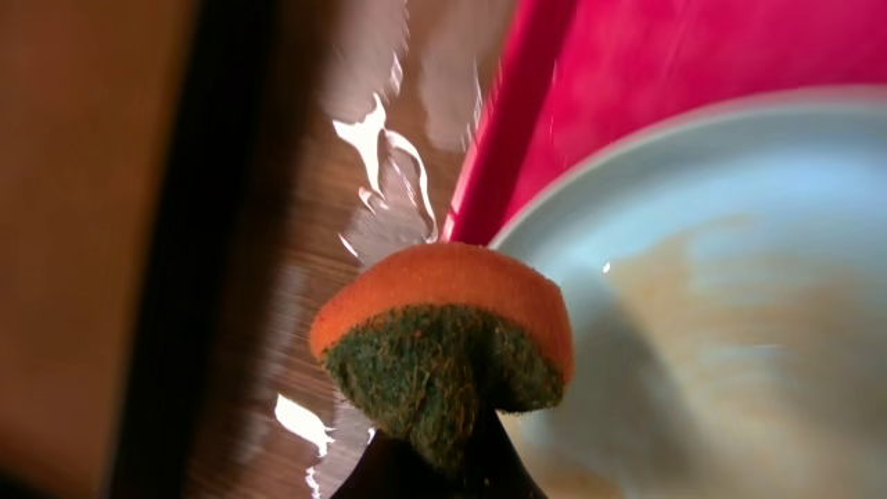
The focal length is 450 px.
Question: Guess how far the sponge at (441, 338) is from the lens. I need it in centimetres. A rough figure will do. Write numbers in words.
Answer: seven centimetres

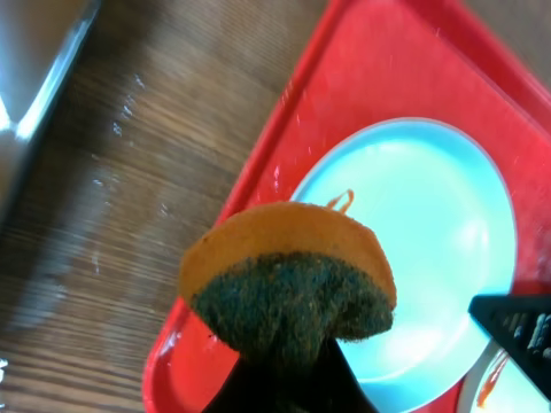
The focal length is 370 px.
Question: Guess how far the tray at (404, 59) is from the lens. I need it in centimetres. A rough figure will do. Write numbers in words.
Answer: twenty-three centimetres

